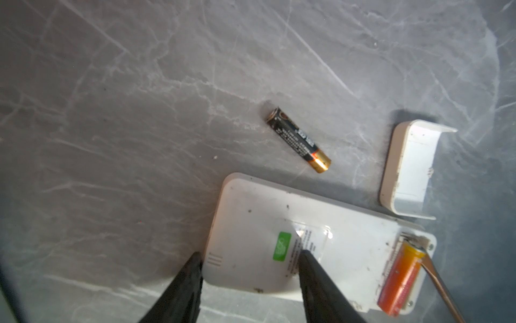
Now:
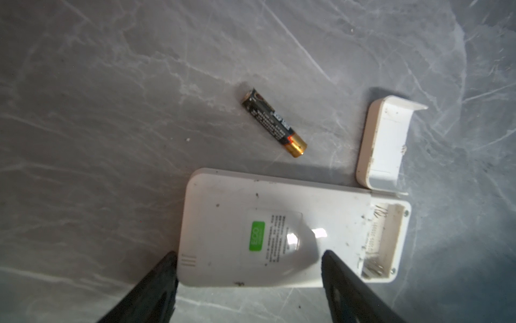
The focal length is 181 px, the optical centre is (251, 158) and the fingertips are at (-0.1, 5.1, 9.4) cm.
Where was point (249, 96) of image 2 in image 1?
[274, 115]
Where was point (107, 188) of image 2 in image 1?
[142, 204]
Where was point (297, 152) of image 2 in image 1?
[322, 168]
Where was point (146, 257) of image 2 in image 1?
[176, 267]
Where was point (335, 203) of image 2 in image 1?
[362, 226]
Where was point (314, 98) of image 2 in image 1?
[337, 113]
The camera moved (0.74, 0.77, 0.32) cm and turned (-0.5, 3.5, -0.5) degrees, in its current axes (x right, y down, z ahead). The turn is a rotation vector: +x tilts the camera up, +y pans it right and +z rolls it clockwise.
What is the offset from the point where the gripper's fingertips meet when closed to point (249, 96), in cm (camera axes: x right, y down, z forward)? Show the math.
Match in image 1: (274, 115)
Lens distortion: small
With the camera's turn undone = (274, 115) rotated by (0.5, -3.5, 0.5) degrees = (263, 114)
Parallax in y = 114 − 96 = 18 px
Pixels from centre = 114 − 158 = -44 px
Depth = (focal length × move down − pixels from centre × move ahead) / parallax = (181 × 0.77 − (-44) × 0.32) / 18 = (139.37 − (-14.08)) / 18 = 153.45 / 18 = 8.5 cm
Right of the camera ≈ -0.1 cm
Down from the camera ≈ -2.7 cm
From the fingertips = (right, down, depth) − fingertips = (-0.1, -2.7, 8.5) − (-0.1, 5.1, 9.4) = (0.0, -7.8, -0.9) cm
Would the fingertips close on that exact spot? no
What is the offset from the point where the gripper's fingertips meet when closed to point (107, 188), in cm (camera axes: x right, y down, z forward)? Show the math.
Match in image 1: (142, 204)
Lens distortion: small
With the camera's turn undone = (142, 204) rotated by (0.5, -3.5, 0.5) degrees = (126, 203)
Parallax in x = 126 − 107 = 19 px
Pixels from centre = 126 − 251 = -125 px
Depth = (focal length × move right − pixels from centre × move ahead) / parallax = (181 × 0.74 − (-125) × 0.32) / 19 = (133.94 − (-40)) / 19 = 173.94 / 19 = 9.2 cm
Right of the camera = (x − centre x) × depth / focal length = (107 − 251) × 9.2 / 181 = -7.3 cm
Down from the camera = (y − centre y) × depth / focal length = (188 − 158) × 9.2 / 181 = 1.5 cm
From the fingertips = (right, down, depth) − fingertips = (-7.3, 1.5, 9.2) − (-0.1, 5.1, 9.4) = (-7.2, -3.6, -0.2) cm
Would the fingertips close on that exact spot? no
